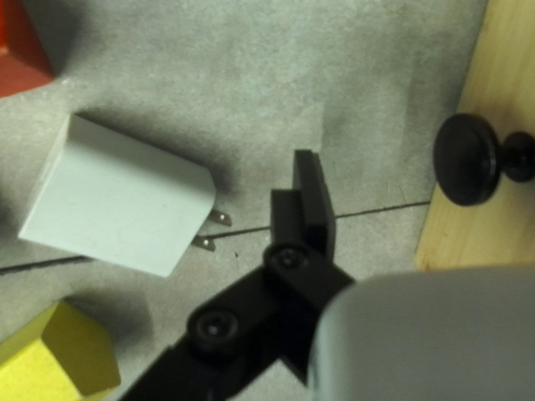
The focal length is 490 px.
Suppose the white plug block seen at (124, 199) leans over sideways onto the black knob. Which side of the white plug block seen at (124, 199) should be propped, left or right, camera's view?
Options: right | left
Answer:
right
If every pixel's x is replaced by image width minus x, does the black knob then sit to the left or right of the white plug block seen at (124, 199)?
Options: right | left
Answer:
left
